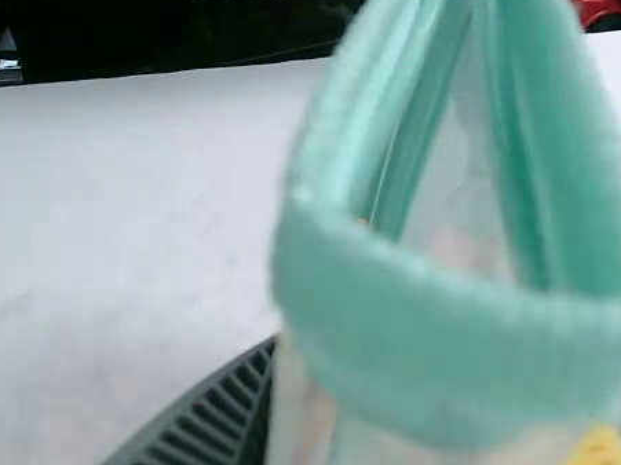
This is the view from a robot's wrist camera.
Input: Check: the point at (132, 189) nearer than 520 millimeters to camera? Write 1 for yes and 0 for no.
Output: 1
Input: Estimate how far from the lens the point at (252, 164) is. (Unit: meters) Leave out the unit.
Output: 0.401
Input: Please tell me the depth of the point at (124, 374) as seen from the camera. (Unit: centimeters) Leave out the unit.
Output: 29.1
